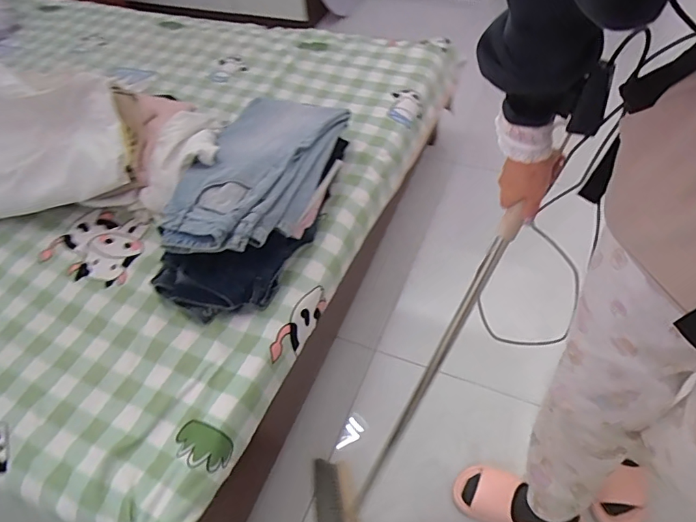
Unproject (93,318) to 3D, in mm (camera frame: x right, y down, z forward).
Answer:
(-501, 114, 916)

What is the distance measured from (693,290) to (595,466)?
0.49m

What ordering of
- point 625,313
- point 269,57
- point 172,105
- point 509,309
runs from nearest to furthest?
point 625,313 → point 509,309 → point 172,105 → point 269,57

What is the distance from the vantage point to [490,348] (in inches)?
44.20

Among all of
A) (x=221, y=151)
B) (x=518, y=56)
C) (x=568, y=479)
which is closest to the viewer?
(x=518, y=56)

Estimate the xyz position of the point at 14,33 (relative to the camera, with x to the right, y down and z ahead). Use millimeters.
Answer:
(-1178, -805, 1643)

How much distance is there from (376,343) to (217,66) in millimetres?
1022

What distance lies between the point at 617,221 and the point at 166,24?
70.32 inches

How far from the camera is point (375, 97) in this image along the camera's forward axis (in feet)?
4.46

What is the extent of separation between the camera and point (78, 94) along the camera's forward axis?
96.2 cm

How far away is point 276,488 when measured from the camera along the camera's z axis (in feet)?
3.45

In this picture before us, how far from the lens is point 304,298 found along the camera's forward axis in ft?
2.95

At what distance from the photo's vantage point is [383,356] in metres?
1.25

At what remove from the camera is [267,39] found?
164.2 centimetres

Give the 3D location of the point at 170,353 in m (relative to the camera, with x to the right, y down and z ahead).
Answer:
(-0.323, 0.168, 0.845)

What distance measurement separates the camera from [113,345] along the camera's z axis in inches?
34.22

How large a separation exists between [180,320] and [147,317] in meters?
0.07

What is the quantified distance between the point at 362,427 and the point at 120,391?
0.56 metres

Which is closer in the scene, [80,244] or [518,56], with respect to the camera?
[518,56]

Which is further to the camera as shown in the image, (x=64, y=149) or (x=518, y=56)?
(x=64, y=149)

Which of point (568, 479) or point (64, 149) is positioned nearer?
point (568, 479)

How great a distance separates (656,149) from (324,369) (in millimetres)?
943

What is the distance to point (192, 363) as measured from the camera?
0.83m
